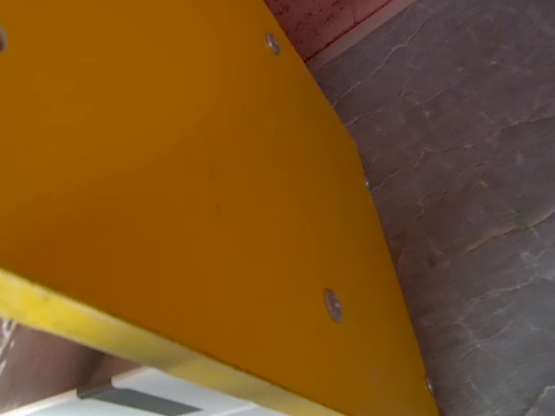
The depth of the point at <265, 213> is 14.4 cm.
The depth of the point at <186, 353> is 8.3 cm.
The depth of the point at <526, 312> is 27.5 cm.
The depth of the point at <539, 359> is 26.3 cm.
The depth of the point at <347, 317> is 18.1 cm.
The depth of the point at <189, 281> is 9.1 cm.
